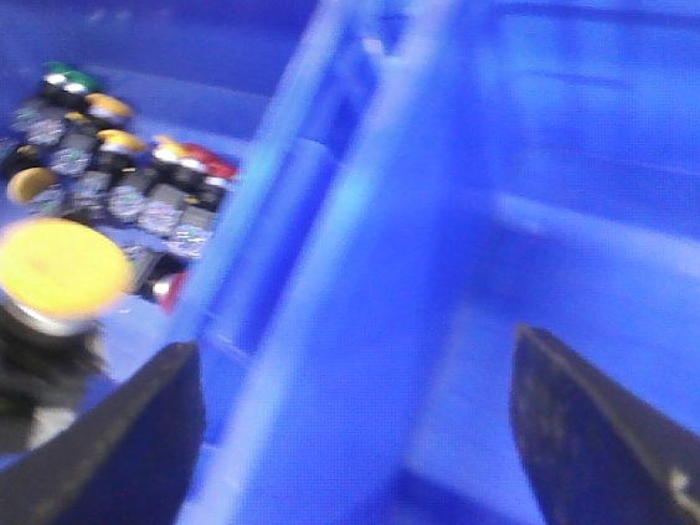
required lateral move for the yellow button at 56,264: left
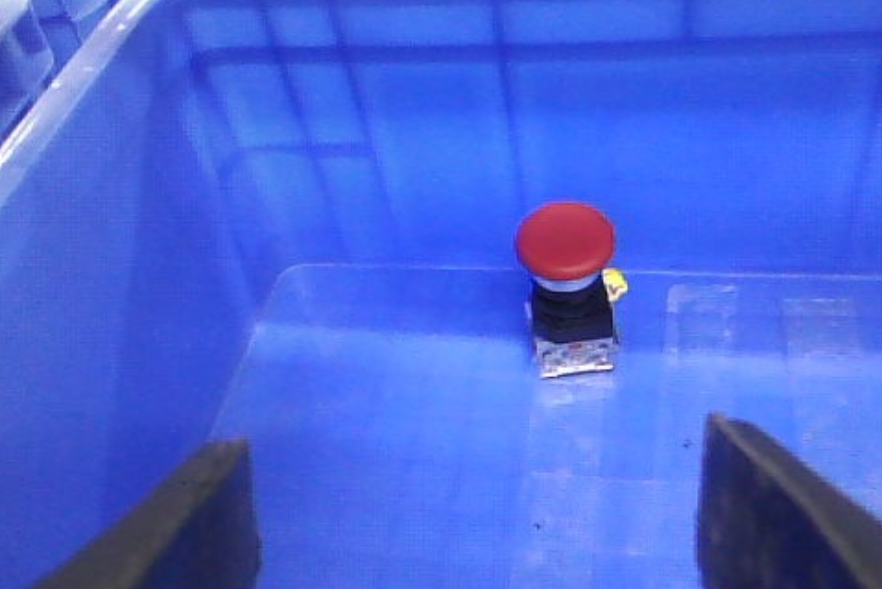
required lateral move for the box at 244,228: left
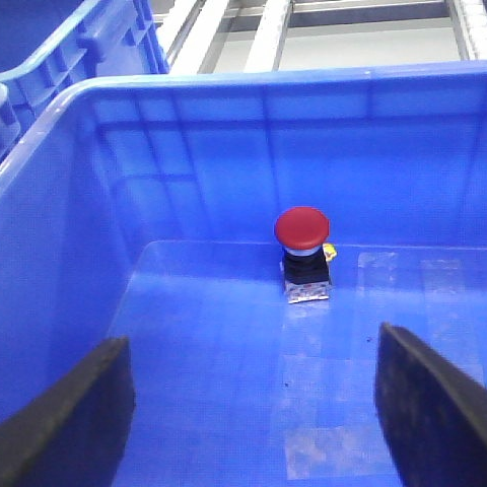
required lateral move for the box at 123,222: left
